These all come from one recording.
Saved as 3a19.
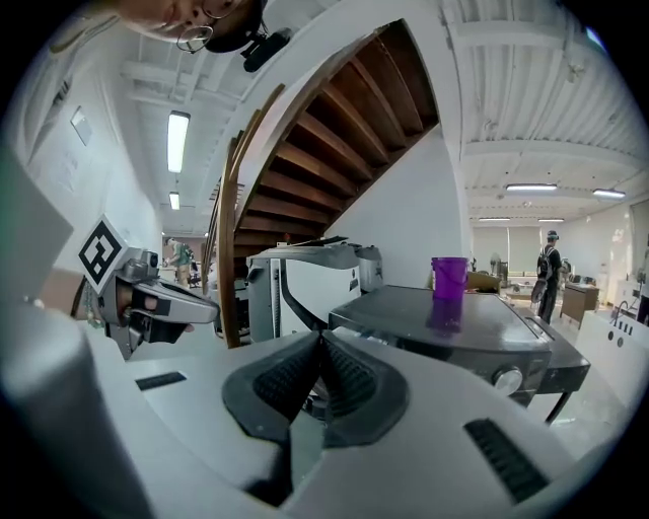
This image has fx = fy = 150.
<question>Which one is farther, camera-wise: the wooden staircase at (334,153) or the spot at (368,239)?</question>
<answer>the spot at (368,239)</answer>
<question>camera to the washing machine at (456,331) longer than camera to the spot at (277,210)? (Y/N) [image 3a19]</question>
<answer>N</answer>
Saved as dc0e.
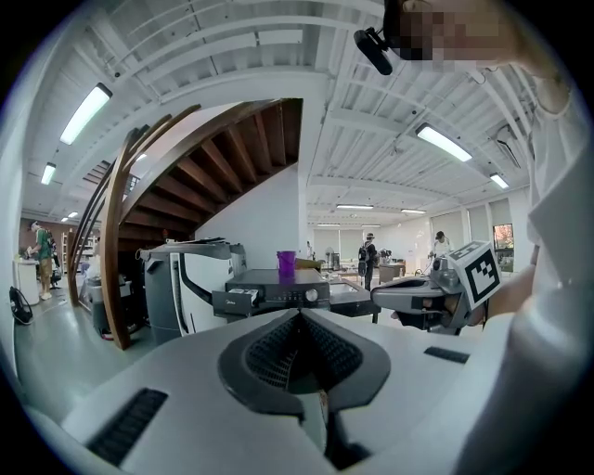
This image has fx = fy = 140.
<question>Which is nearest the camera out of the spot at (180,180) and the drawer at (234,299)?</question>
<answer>the drawer at (234,299)</answer>
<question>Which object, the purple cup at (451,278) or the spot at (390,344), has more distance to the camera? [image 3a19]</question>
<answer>the purple cup at (451,278)</answer>
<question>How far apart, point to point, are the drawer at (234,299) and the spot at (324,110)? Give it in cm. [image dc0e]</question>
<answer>172.9 centimeters</answer>
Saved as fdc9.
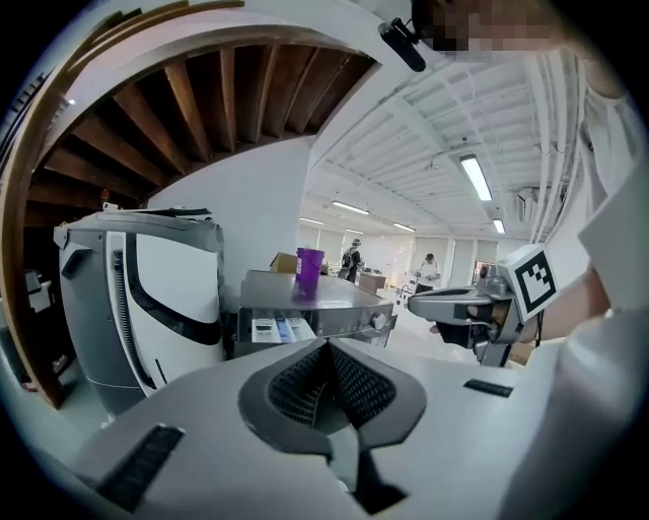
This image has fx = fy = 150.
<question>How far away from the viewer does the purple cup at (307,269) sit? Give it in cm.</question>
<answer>82.7 centimeters</answer>
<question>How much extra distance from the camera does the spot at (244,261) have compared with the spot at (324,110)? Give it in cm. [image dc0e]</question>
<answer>73.9 centimeters</answer>
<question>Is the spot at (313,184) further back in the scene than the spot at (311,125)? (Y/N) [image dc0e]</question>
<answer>Y</answer>
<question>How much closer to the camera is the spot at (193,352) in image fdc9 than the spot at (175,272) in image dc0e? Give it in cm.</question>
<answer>36.7 centimeters</answer>
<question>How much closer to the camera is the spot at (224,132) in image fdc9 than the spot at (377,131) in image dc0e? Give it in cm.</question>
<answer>33.0 centimeters</answer>
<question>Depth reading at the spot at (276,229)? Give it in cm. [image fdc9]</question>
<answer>175.2 centimeters</answer>
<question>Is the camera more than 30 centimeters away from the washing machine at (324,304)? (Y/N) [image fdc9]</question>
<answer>Y</answer>
